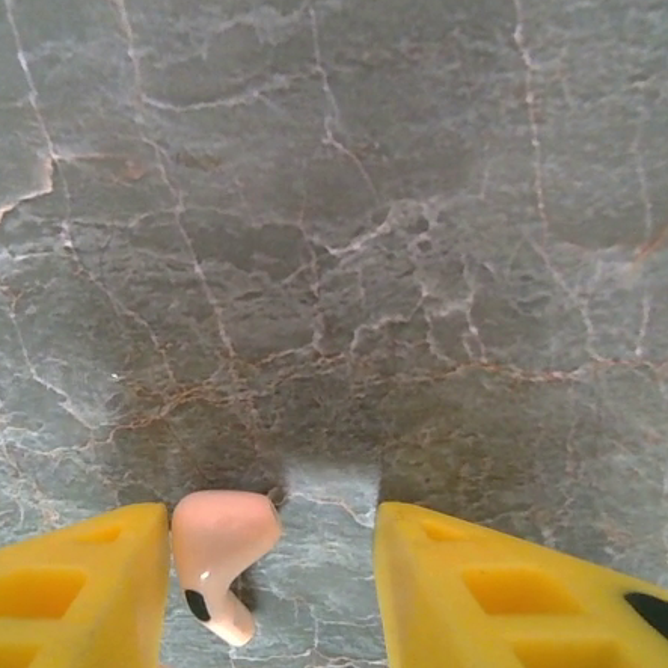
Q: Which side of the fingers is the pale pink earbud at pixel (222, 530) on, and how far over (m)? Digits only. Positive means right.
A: -0.007
